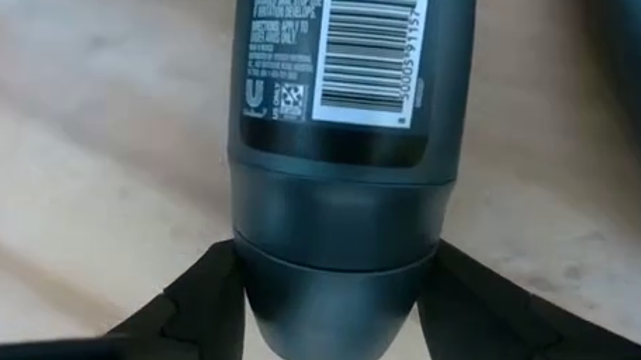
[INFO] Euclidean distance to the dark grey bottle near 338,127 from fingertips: 5 cm
